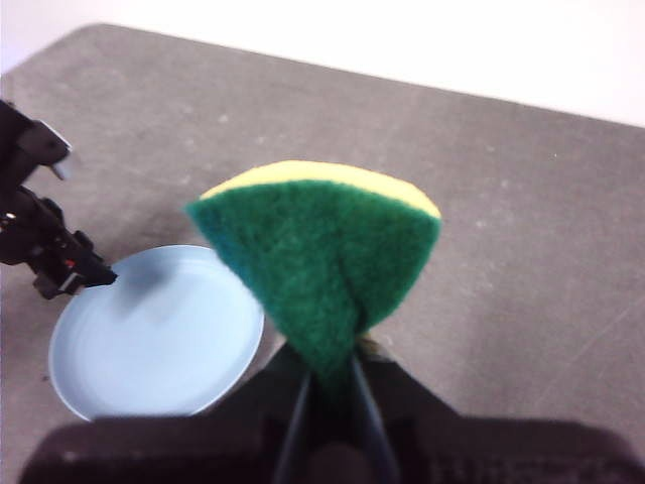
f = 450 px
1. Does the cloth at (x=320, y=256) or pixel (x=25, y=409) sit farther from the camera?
Pixel (x=25, y=409) is further.
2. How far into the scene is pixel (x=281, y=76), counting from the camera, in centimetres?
It's 78.3 centimetres away.
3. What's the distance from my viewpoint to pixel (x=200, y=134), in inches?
That's 26.8 inches.
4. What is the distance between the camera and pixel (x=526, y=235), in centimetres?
It's 54.3 centimetres away.
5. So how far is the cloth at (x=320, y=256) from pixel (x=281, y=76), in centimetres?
About 74.8 centimetres.
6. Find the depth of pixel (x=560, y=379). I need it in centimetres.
Approximately 43.0 centimetres.
